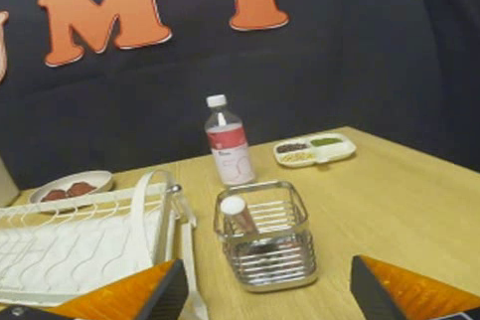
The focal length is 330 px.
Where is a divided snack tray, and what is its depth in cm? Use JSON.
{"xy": [314, 150], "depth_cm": 62.6}
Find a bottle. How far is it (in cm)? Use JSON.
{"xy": [229, 142], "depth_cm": 51.4}
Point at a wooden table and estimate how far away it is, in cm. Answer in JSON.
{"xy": [456, 230], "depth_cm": 29.6}
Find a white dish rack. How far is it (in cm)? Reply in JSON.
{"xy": [39, 249], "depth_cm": 38.5}
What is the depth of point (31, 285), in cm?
30.5
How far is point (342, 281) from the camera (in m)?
0.271
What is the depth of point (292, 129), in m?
0.862
